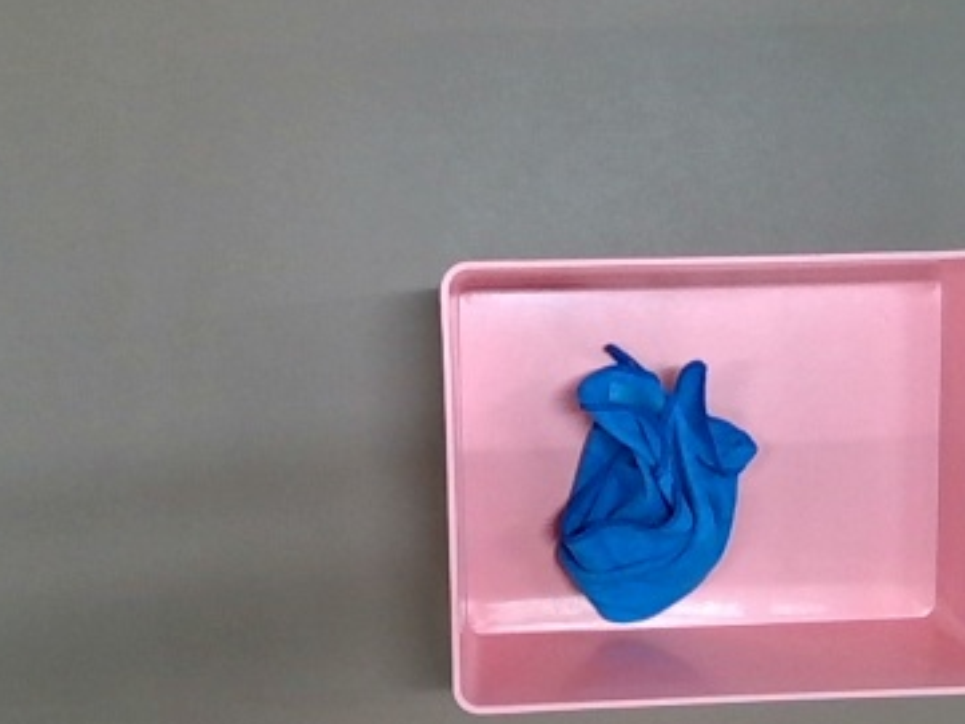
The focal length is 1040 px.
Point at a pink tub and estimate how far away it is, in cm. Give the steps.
Location: (888, 375)
Endpoints: (746, 259), (756, 697)
Apparent size = sqrt((756 - 746)^2 + (697 - 259)^2) = 438 px
Actual size ≈ 25.6 cm
Distance = focal length * actual size / apparent size = 1040 * 25.6 / 438 = 60.8 cm
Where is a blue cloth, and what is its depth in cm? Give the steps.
Location: (645, 527)
Endpoints: (638, 622), (671, 392)
Apparent size = sqrt((671 - 638)^2 + (622 - 392)^2) = 232 px
Actual size ≈ 14.6 cm
Distance = focal length * actual size / apparent size = 1040 * 14.6 / 232 = 65.4 cm
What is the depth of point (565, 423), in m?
0.638
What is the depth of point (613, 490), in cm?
61.6
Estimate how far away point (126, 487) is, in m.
0.637
